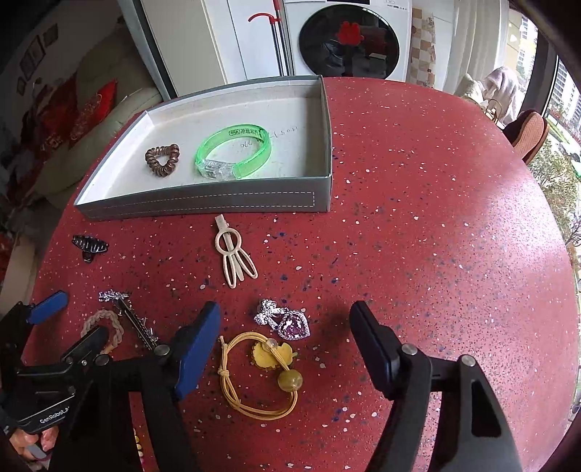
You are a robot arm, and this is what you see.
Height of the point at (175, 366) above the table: 6.2 centimetres
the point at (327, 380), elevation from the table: 0.0 centimetres
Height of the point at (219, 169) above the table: 1.7 centimetres
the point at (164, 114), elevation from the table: 1.6 centimetres
